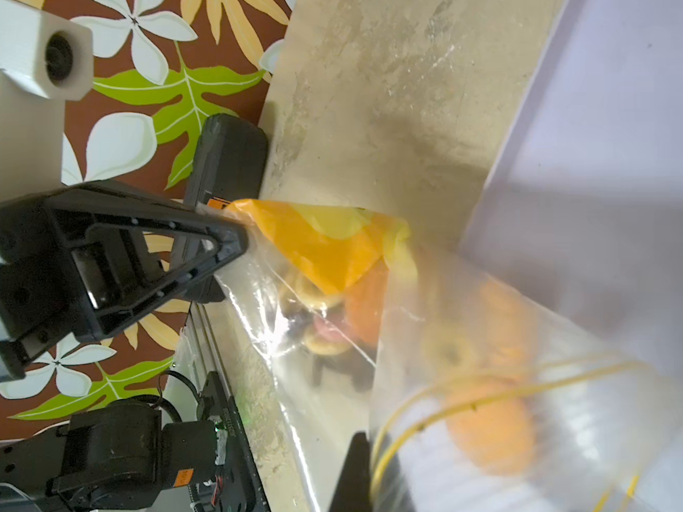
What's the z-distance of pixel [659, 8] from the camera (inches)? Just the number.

5.5

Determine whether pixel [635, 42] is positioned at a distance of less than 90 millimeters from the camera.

no

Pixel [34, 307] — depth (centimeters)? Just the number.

16.0

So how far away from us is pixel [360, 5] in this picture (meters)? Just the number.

0.362

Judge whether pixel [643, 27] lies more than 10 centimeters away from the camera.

yes

